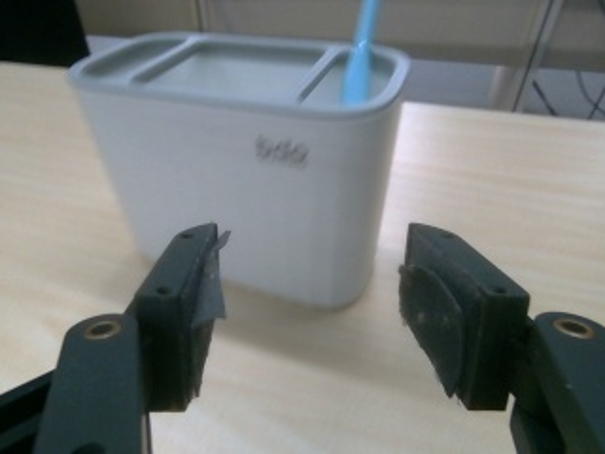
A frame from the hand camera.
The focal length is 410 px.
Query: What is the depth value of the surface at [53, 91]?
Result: about 0.45 m
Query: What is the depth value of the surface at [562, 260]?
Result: about 0.25 m
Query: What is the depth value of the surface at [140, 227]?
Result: about 0.23 m
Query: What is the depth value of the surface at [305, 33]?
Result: about 1.45 m
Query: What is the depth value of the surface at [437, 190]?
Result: about 0.30 m
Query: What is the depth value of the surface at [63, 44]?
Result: about 1.22 m
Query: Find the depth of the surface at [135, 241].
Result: about 0.24 m
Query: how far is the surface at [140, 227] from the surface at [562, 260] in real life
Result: about 0.24 m
